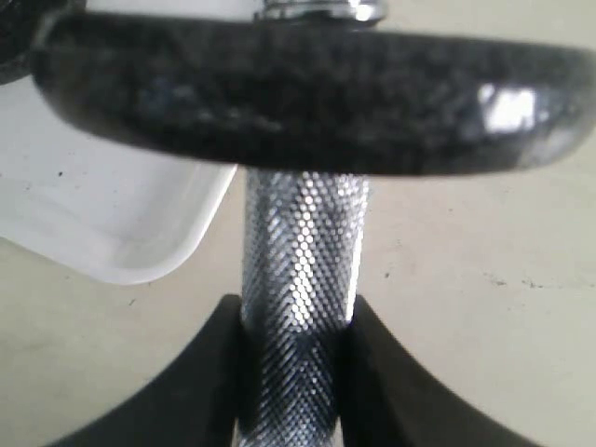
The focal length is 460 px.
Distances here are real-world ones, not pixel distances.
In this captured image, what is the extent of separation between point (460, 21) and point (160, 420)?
0.207 metres

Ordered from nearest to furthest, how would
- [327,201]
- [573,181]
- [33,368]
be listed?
[327,201] < [33,368] < [573,181]

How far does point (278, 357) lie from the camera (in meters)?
0.093

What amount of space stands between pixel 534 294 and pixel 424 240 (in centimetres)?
5.4

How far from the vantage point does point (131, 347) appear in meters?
0.191

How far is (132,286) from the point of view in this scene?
0.192 meters

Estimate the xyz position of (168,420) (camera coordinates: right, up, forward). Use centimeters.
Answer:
(-1.8, -3.0, 6.5)

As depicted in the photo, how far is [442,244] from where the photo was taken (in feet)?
0.663

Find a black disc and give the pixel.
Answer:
[307, 88]

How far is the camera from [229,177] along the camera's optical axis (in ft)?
0.649

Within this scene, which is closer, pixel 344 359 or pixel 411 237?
pixel 344 359

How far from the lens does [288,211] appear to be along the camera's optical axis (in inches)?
3.36

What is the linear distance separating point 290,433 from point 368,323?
28mm

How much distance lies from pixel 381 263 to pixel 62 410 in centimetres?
14.4

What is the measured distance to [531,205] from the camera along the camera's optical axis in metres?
0.206

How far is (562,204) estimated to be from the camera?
20.7 cm

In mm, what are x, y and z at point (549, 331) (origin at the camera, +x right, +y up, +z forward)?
(110, -55, 202)
